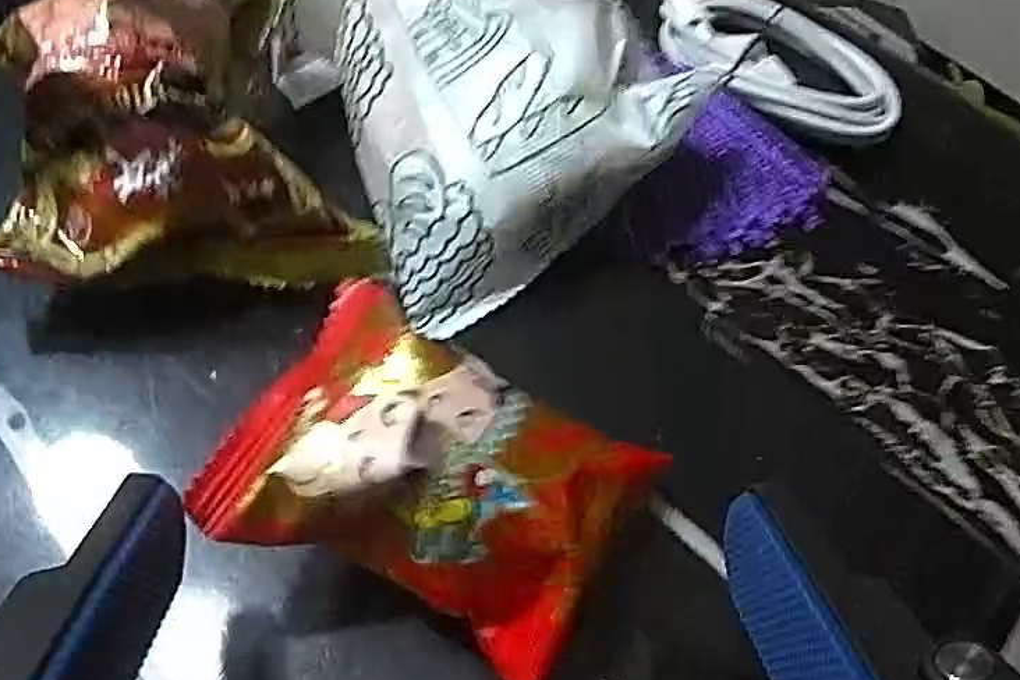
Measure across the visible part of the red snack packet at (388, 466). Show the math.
Actual span: about 5.7 cm
Endpoints: (264, 391), (584, 584)
Span in pixels = sqrt((584 - 264)^2 + (584 - 391)^2) = 374 px
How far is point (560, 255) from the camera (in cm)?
18.9
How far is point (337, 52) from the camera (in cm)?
18.9
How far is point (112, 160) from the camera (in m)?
0.161
